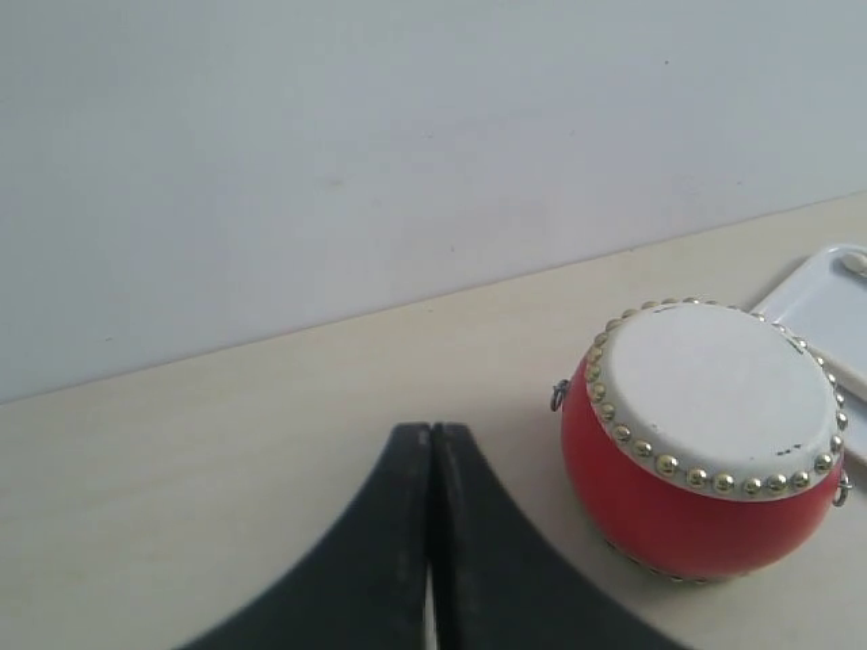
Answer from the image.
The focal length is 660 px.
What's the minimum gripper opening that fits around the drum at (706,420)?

About 14.1 cm

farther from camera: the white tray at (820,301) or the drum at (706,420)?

The white tray

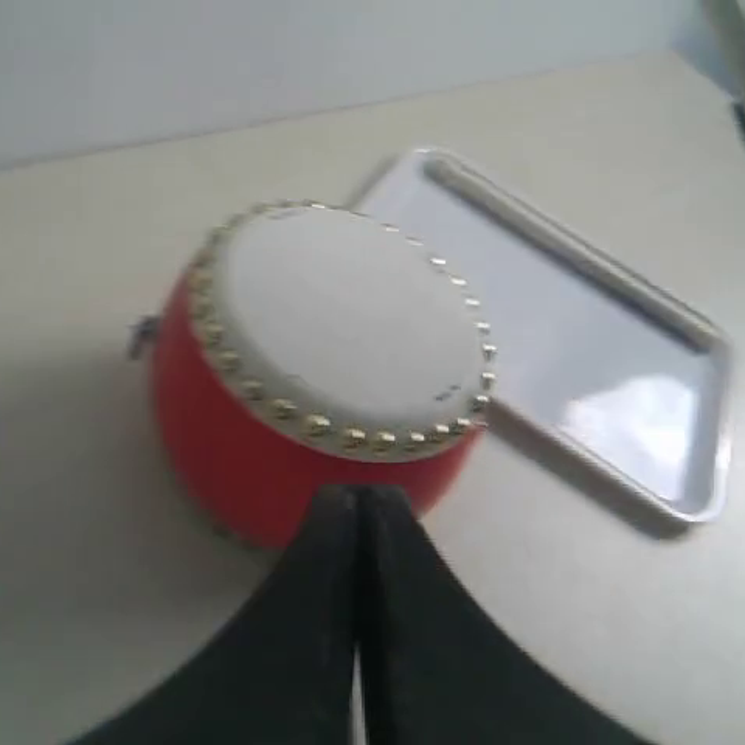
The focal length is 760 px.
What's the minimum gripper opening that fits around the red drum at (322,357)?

About 13.5 cm

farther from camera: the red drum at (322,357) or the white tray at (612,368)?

The white tray

